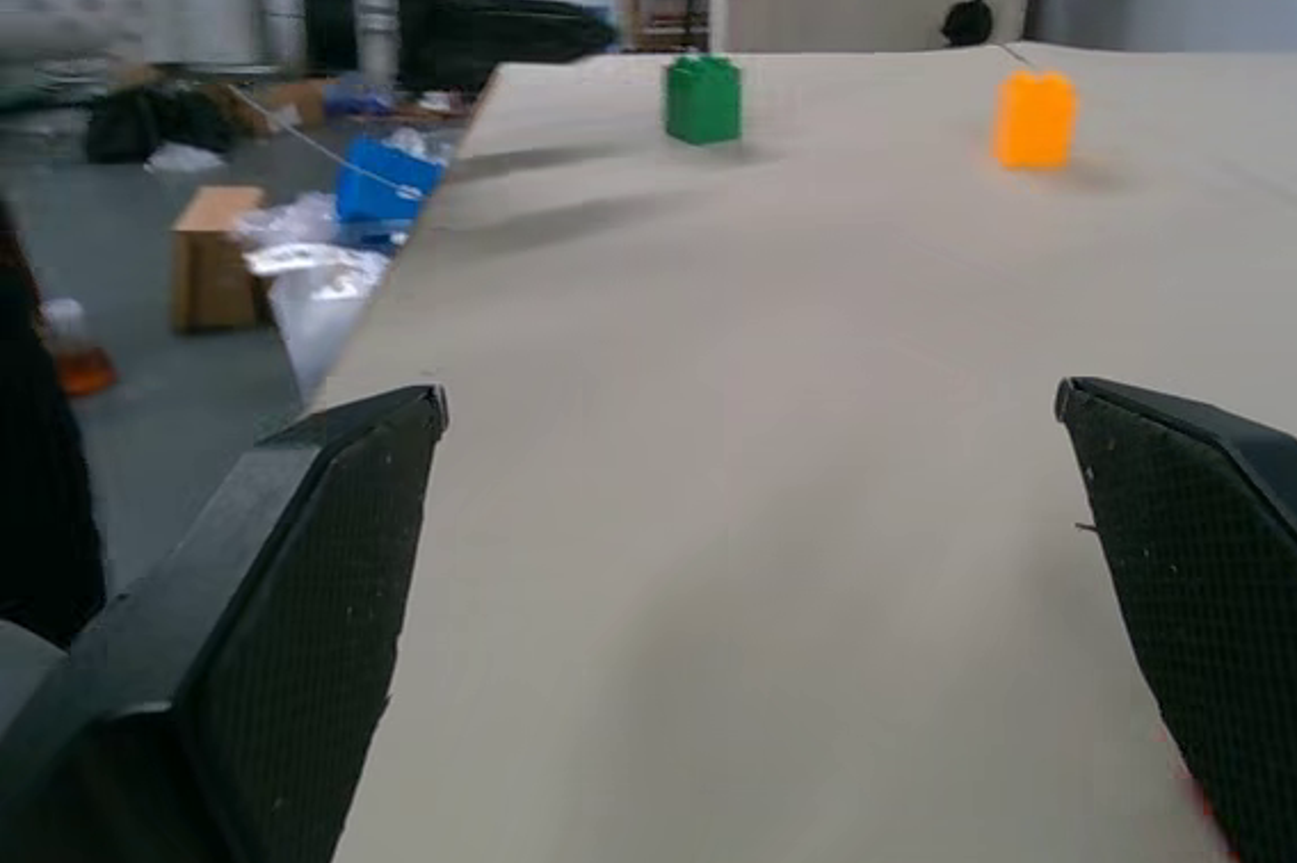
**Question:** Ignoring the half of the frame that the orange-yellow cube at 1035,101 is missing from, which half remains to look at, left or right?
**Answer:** right

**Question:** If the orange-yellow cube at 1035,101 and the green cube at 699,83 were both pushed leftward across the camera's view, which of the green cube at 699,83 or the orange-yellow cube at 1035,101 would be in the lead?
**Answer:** the green cube

